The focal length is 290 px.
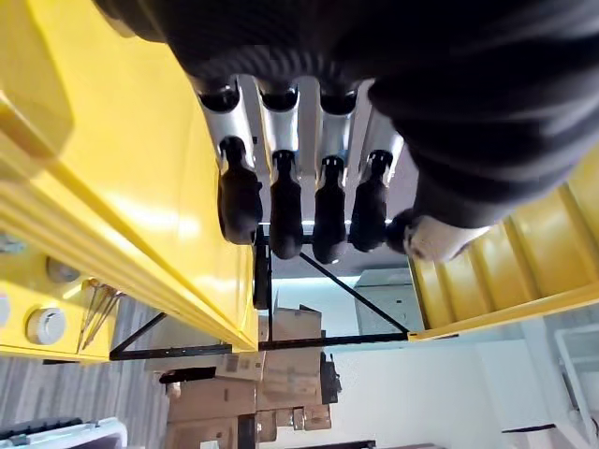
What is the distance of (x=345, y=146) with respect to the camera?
120mm

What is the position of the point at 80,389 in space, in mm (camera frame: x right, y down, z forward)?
(-834, 545, 1076)

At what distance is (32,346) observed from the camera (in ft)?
2.142

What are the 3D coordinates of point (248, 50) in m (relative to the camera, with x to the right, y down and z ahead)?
(-0.013, -0.041, 0.063)

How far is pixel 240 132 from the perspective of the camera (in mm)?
113

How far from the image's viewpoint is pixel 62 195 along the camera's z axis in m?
0.129

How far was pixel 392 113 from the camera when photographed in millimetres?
63

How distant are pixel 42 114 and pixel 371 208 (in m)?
0.136

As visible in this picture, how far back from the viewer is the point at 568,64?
0.043 m

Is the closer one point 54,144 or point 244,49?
point 244,49

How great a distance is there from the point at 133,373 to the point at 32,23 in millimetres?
1704

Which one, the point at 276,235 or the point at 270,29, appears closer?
the point at 270,29

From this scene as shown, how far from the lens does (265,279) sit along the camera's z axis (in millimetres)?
887

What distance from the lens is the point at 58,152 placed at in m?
0.125

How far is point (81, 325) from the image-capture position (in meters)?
0.820

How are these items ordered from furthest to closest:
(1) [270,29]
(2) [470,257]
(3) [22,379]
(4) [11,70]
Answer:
1. (3) [22,379]
2. (2) [470,257]
3. (4) [11,70]
4. (1) [270,29]

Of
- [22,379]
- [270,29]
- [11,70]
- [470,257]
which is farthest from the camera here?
[22,379]

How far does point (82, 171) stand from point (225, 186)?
8.3cm

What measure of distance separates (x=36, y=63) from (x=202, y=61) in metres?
0.098

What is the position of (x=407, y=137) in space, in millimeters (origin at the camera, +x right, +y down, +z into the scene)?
(22, -23, 66)

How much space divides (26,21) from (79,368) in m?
1.324

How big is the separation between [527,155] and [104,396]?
63.11 inches

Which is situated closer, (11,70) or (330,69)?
(330,69)
